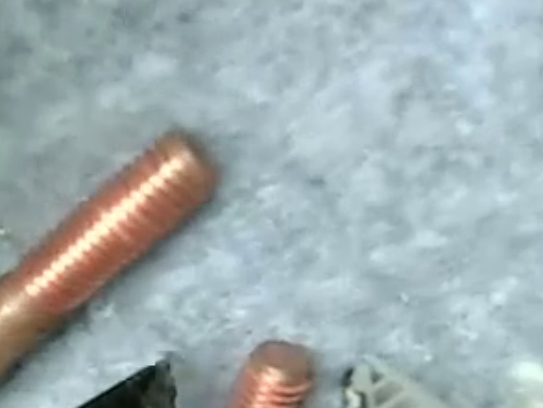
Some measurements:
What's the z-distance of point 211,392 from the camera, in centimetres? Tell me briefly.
Somewhere near 12.0 cm.
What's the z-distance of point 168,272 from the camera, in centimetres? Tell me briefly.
Somewhere near 11.0 cm.
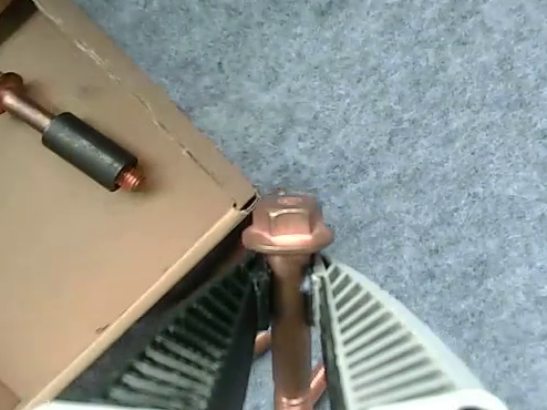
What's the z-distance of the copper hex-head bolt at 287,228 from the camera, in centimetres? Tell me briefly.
Somewhere near 11.4 cm.
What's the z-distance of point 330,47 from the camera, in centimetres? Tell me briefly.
Somewhere near 20.7 cm.
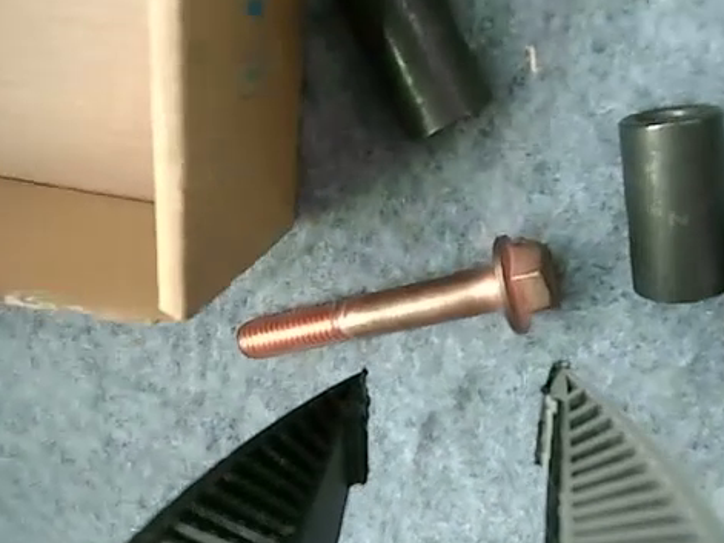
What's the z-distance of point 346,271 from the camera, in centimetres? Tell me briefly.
Somewhere near 15.9 cm.
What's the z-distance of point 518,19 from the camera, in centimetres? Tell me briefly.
Somewhere near 13.1 cm.
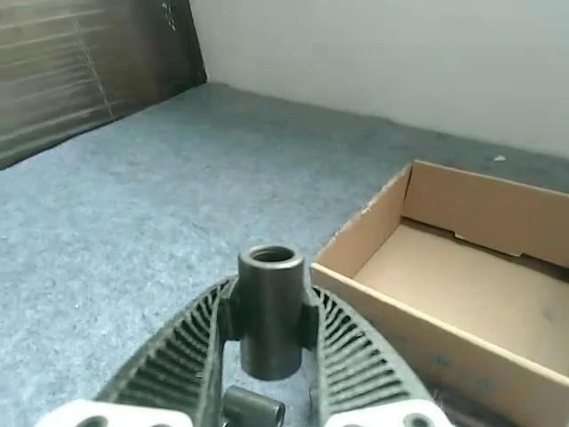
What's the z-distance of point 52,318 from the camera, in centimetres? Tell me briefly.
Somewhere near 32.3 cm.
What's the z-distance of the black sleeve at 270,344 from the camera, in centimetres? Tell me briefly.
Somewhere near 11.6 cm.
